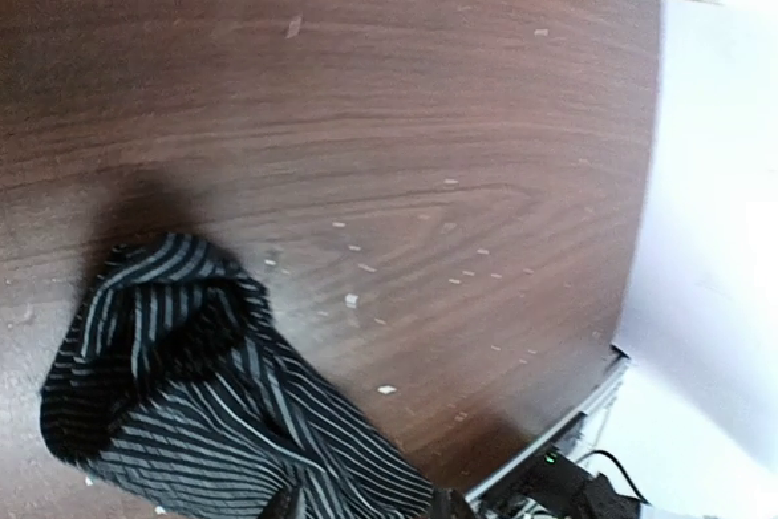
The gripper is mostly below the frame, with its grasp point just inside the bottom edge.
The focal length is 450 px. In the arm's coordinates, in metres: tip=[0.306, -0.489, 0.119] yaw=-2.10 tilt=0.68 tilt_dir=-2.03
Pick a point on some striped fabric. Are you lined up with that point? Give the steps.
Striped fabric: pixel (181, 398)
Where the gripper would land if lowered straight down: (238, 370)
Error right in the picture ≈ -0.022 m
Error up in the picture ≈ -0.002 m
Picture right, in the arm's axes = (cos(yaw), sin(yaw)) = (cos(-2.10), sin(-2.10)) = (-0.505, -0.863)
Picture up, in the arm's axes = (-sin(yaw), cos(yaw)) = (0.863, -0.505)
Move = error right * picture right + error up * picture up = -0.022 * (-0.505, -0.863) + (-0.002) * (0.863, -0.505) = (0.009, 0.020) m
Target = tip + move = (0.306, -0.489) + (0.009, 0.020) = (0.315, -0.469) m
Distance to move = sqrt(0.009^2 + 0.020^2) = 0.022 m
Lined up (within 0.02 m)? 0.022 >= 0.02, so no
